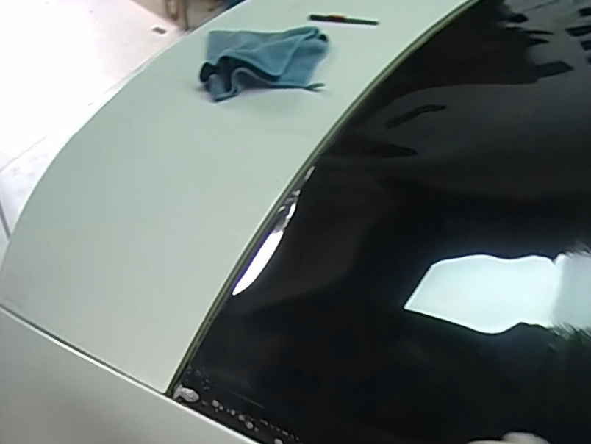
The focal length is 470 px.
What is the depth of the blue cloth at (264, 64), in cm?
75.0
